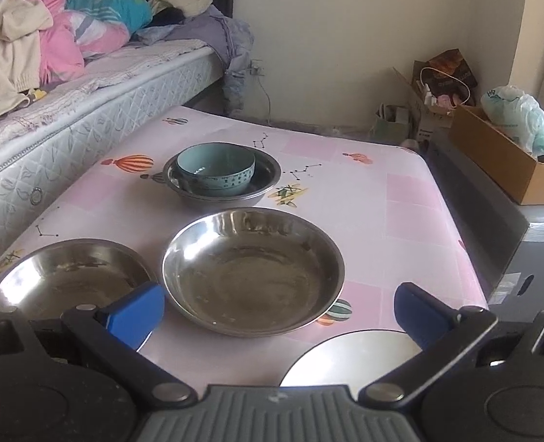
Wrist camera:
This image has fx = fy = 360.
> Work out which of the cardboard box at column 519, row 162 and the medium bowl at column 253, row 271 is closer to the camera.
the medium bowl
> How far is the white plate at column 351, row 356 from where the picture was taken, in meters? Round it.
0.31 m
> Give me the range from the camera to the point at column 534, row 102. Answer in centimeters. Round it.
80 cm
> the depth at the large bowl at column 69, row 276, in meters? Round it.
0.37 m
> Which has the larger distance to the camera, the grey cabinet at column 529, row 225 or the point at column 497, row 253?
the point at column 497, row 253
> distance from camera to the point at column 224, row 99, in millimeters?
1952 mm
